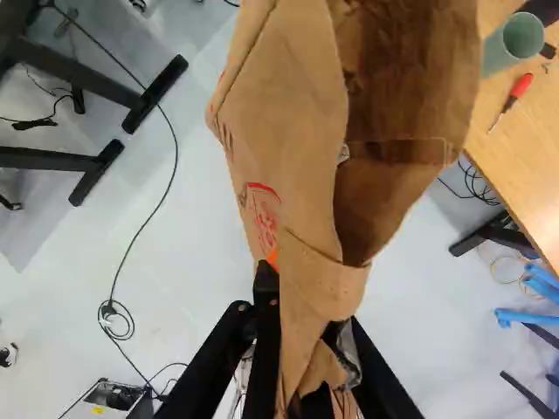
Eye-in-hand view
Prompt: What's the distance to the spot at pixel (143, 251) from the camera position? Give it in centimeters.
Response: 146 cm

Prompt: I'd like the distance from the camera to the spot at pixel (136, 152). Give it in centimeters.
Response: 137 cm

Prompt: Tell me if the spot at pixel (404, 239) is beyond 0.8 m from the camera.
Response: Yes

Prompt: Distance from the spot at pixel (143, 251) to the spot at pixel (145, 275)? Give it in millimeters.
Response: 174 mm

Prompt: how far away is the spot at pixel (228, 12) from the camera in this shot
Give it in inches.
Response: 47 in

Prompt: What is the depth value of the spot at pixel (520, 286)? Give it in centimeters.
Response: 128 cm

